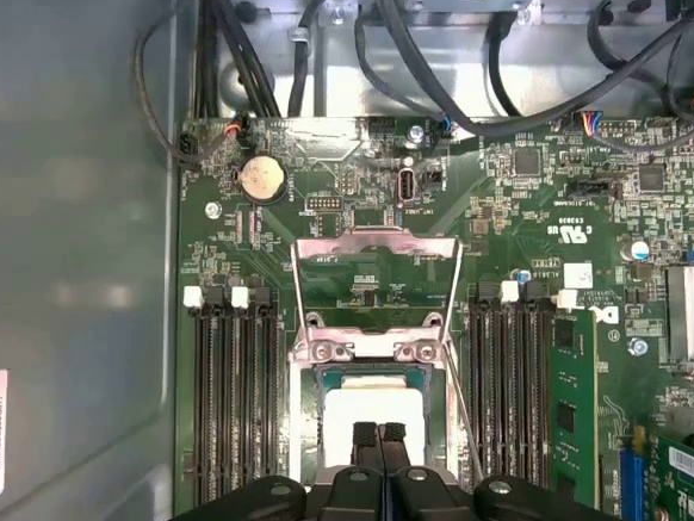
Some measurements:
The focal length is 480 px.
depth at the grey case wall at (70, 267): 14.2 cm
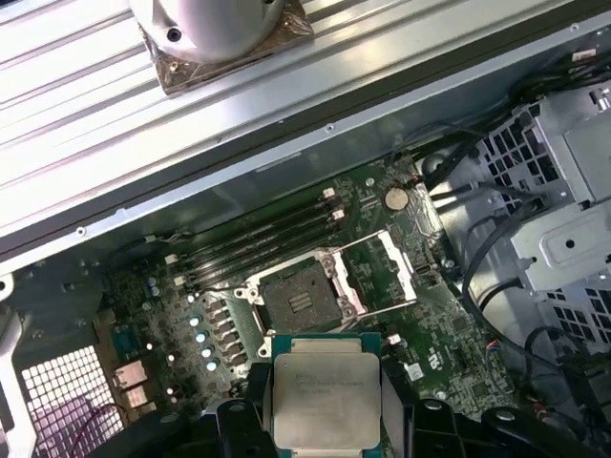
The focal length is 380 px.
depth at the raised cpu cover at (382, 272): 33.4 cm
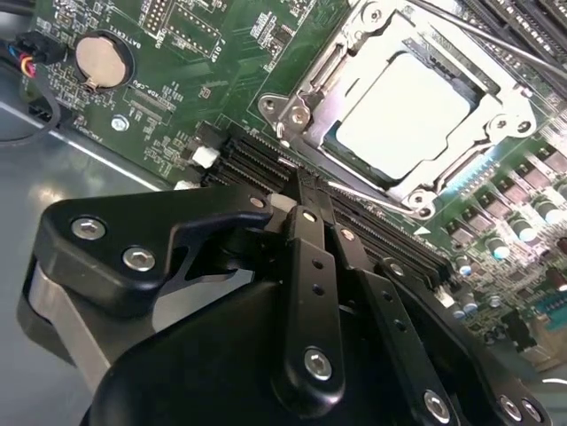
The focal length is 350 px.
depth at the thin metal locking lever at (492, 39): 12.9 cm
